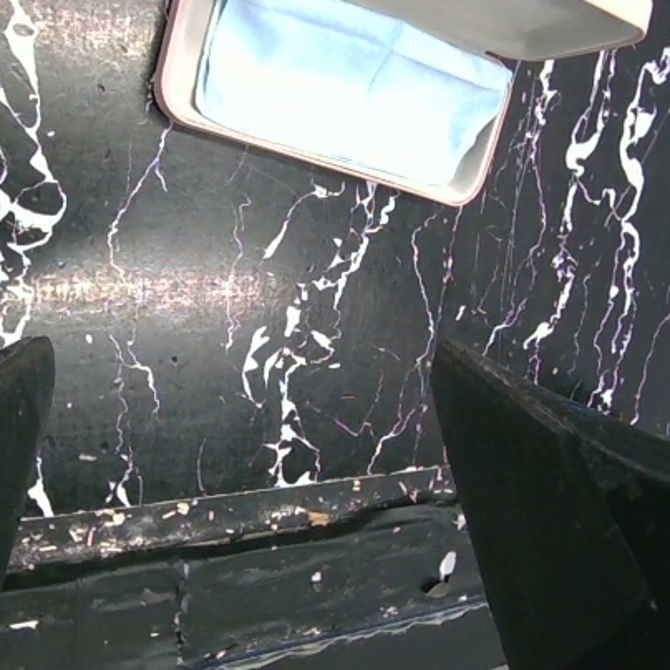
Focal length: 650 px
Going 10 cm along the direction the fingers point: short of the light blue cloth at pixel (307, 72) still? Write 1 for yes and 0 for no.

1

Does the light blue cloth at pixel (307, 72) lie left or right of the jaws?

Right.

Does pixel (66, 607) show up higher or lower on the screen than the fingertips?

Lower.

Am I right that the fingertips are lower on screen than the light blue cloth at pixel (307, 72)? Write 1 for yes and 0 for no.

1.

